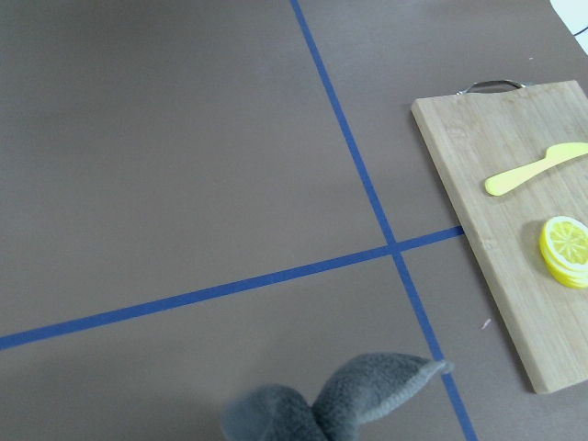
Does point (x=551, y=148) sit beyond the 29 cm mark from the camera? yes
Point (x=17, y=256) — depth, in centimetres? 36.0 cm
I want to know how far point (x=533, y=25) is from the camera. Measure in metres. 0.607 m
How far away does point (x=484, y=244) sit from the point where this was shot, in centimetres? 42.5 cm
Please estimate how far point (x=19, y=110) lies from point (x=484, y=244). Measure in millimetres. 479 mm
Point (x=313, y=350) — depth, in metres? 0.369 m
